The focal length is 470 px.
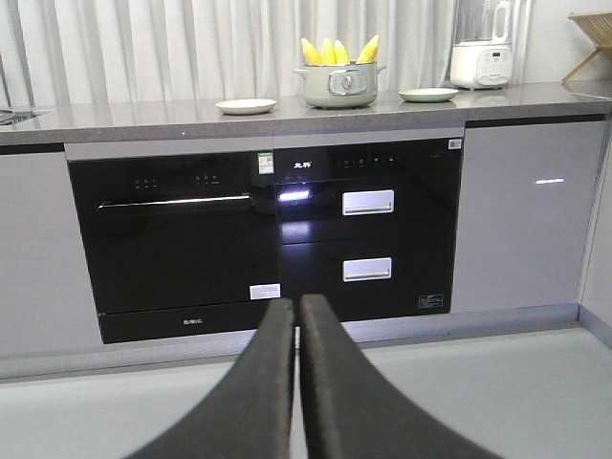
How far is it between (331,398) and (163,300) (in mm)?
1538

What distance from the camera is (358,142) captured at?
1429mm

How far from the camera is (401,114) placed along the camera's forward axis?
1.403m

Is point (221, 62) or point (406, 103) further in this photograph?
point (221, 62)

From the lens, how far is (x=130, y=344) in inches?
62.28

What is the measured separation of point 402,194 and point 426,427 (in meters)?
1.477

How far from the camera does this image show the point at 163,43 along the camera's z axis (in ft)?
6.124

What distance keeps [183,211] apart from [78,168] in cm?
31.2

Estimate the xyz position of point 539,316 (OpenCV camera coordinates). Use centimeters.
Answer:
(88.4, 38.5, 173.1)

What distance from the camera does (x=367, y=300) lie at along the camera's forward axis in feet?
5.335

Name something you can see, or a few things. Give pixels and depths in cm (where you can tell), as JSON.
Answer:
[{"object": "grey-green pot", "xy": [337, 86], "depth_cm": 144.7}, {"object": "pale plate", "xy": [246, 106]}]

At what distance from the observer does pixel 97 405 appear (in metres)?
1.455

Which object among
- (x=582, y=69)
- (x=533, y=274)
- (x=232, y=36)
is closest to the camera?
(x=533, y=274)

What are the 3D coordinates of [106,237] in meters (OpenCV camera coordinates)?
(-0.564, 0.084, 1.429)

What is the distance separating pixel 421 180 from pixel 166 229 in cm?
80.2

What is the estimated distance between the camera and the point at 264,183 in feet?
4.723

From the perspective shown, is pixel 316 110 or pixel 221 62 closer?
pixel 316 110

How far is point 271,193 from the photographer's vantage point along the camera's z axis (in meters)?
1.453
